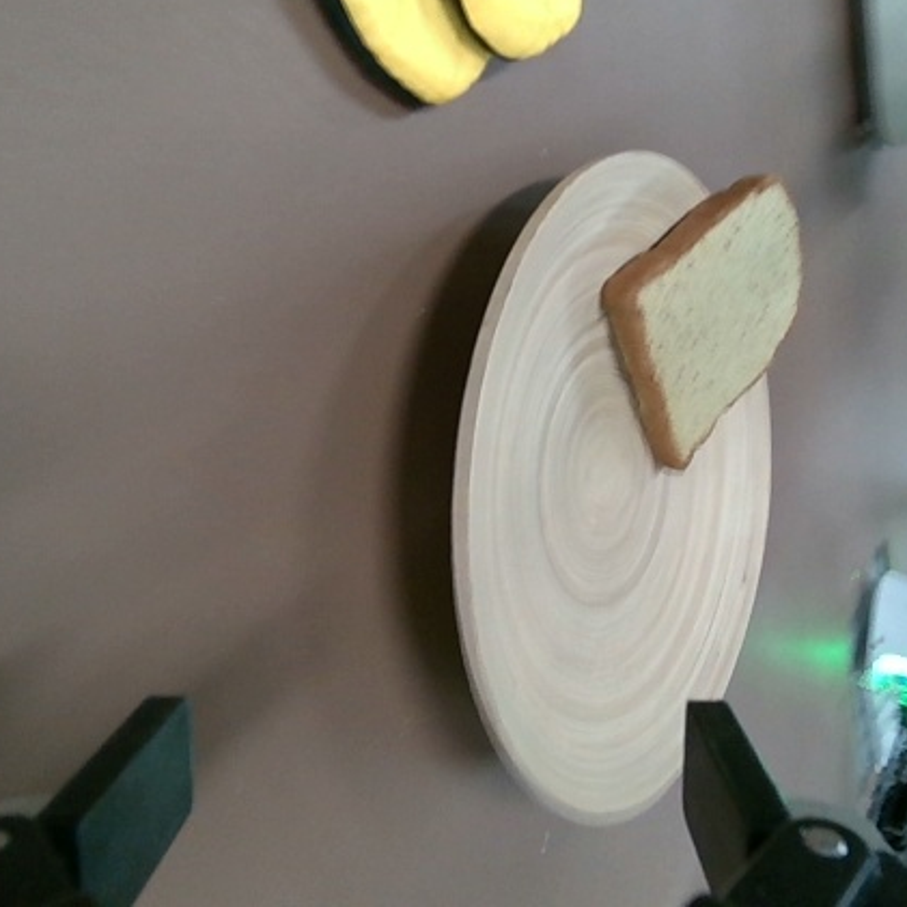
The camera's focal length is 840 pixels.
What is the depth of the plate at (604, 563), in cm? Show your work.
Real size ≈ 29.2 cm
Edges: (596, 822), (627, 153)
Apparent size = √((627 - 596)² + (822 - 153)²) = 670 px
Distance = focal length × real size / apparent size = 840 × 29.2 / 670 = 36.6 cm
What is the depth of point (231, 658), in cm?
24.2
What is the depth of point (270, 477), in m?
0.25
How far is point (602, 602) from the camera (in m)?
0.39
